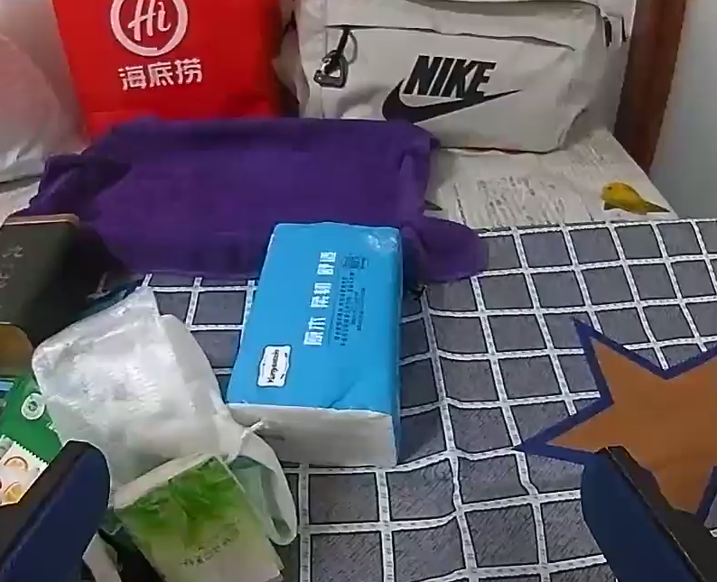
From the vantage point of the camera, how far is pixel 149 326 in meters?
0.27

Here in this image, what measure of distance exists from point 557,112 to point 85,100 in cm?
53.3

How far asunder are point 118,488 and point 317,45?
1.559 feet

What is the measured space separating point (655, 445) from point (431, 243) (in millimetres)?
215

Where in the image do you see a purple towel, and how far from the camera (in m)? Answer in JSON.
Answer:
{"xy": [243, 189], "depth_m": 0.516}

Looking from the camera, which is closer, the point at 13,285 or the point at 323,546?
the point at 323,546

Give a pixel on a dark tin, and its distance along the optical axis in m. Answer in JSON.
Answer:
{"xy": [18, 289], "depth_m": 0.333}

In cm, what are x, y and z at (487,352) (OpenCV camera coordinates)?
(8.7, 4.2, 37.0)

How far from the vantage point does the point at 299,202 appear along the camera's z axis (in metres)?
0.50

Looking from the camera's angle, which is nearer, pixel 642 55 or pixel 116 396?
pixel 116 396

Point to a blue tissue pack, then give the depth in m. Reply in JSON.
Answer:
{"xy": [324, 332], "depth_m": 0.306}

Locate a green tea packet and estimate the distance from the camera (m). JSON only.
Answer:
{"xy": [200, 531], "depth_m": 0.228}

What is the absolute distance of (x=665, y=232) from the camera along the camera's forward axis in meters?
0.43

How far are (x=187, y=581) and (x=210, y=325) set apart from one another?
203 millimetres

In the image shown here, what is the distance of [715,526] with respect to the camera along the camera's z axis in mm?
258

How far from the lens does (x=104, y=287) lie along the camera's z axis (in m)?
0.42

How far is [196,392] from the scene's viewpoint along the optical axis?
0.876 ft

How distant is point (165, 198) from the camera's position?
50.8 cm

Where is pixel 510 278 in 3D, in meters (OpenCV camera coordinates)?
(0.117, -0.010, 0.419)

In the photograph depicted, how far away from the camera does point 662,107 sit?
0.68 metres

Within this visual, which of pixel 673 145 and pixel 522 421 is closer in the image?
pixel 522 421
